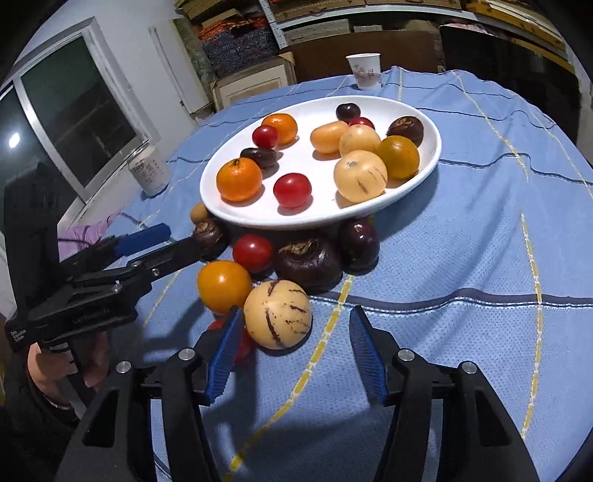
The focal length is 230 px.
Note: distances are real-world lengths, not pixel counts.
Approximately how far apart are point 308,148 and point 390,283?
192 millimetres

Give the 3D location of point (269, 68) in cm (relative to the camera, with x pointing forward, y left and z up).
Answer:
(105.0, 17.3, 112.1)

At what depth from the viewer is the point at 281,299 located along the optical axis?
0.12 metres

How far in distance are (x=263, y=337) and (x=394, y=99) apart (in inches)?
17.04

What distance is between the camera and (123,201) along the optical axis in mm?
1033

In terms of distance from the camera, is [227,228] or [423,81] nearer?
[227,228]

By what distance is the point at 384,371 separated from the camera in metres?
0.07

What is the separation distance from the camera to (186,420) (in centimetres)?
4.5

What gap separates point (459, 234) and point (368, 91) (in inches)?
16.05

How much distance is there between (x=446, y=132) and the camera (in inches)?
8.59

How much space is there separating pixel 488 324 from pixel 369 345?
86 mm

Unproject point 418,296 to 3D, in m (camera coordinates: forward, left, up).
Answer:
(0.122, -0.073, -0.026)

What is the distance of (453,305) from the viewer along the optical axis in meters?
0.10

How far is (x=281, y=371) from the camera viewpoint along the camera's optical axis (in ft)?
0.40

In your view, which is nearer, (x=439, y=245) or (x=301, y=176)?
(x=439, y=245)

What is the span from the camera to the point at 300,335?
0.12 m

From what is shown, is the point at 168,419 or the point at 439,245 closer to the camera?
the point at 168,419
